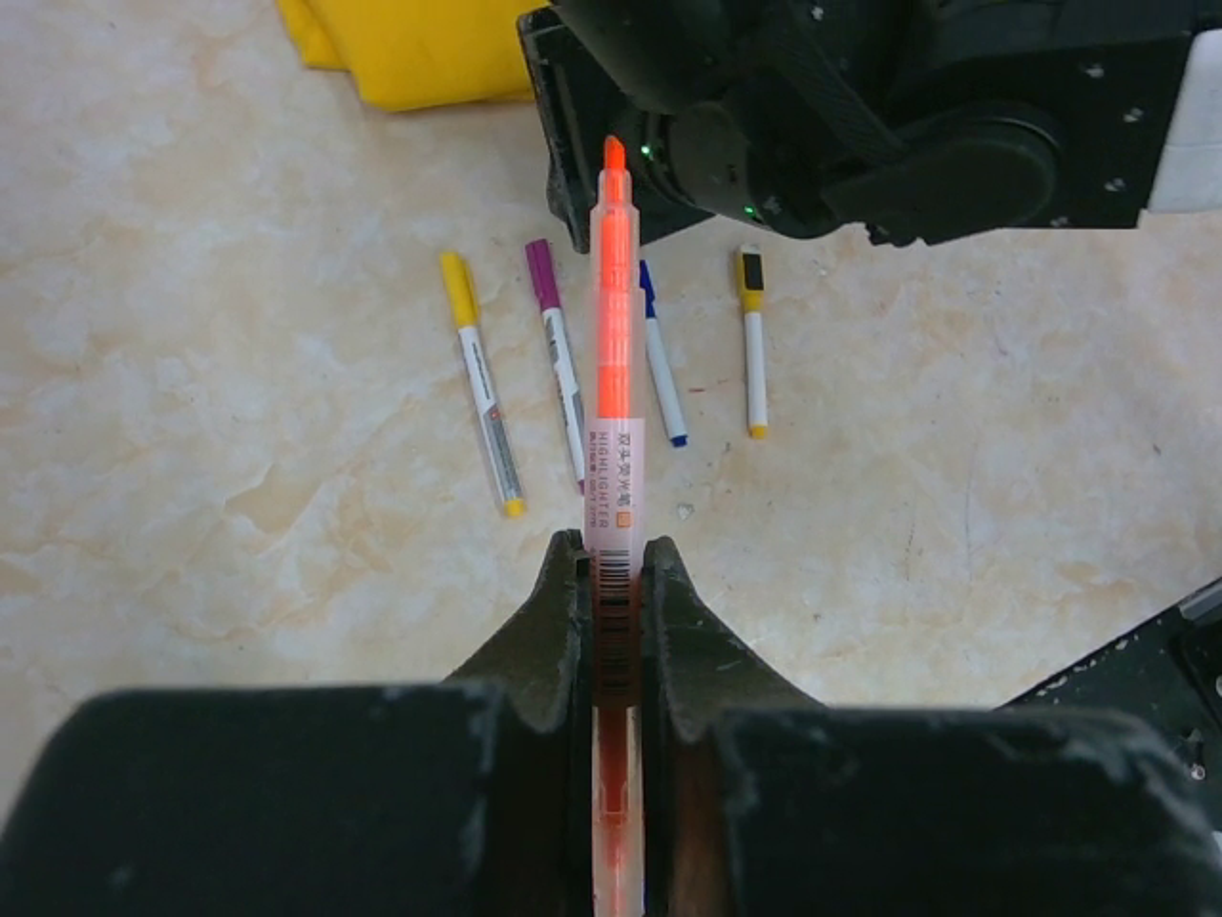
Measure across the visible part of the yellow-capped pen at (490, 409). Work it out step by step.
True size ≈ 14.1 cm
Edge pixels: (451, 253), (517, 516)
Size in the image = √((517 - 451)² + (516 - 253)²) = 271 px
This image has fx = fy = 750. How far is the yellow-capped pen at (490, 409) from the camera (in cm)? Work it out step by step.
Depth = focal length · true size / size in the image = 750 · 14.1 / 271 = 39.0 cm
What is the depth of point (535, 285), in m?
0.394
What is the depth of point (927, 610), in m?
0.407
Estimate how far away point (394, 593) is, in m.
0.351
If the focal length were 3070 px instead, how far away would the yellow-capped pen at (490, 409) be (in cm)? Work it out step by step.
Depth = focal length · true size / size in the image = 3070 · 14.1 / 271 = 159.7 cm
